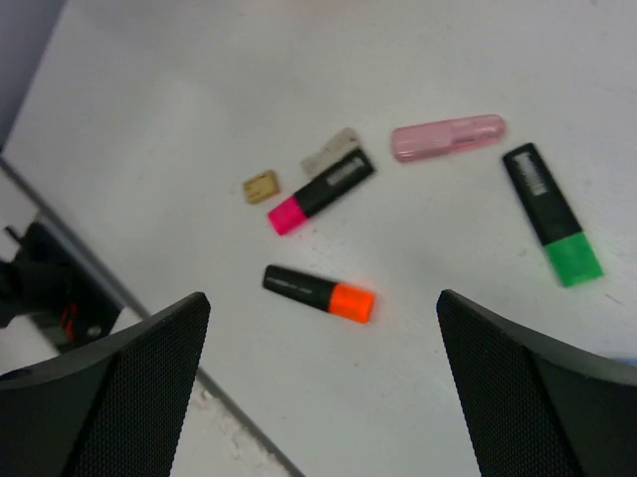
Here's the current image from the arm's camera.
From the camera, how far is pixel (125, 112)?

Roughly 462 mm from the viewpoint.

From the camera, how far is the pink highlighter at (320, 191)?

Roughly 340 mm from the viewpoint.

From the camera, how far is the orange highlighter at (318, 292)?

Roughly 334 mm from the viewpoint.

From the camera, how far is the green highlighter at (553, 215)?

Roughly 268 mm from the viewpoint.

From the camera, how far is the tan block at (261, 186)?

Roughly 368 mm from the viewpoint.

